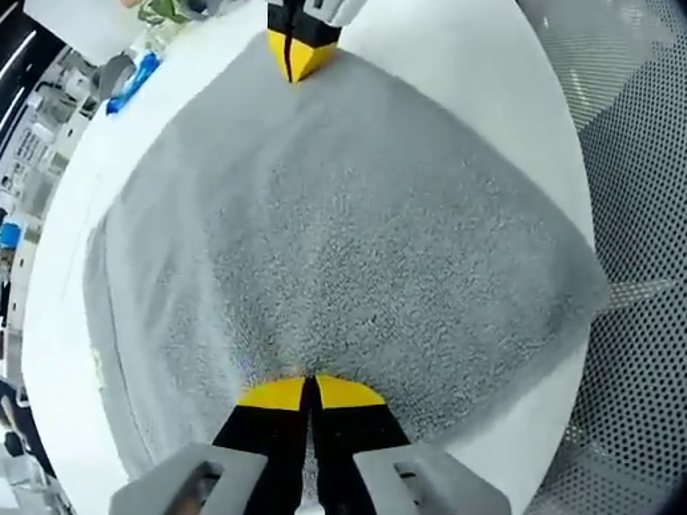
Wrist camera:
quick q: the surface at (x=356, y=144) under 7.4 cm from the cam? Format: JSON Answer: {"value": false}
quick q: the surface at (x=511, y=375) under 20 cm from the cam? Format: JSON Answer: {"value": true}
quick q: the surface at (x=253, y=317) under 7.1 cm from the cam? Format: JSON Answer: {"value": false}
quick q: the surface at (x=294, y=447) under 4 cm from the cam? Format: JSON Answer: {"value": false}
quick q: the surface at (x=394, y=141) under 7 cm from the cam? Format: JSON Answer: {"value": false}
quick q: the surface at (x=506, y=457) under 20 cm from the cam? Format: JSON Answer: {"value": true}
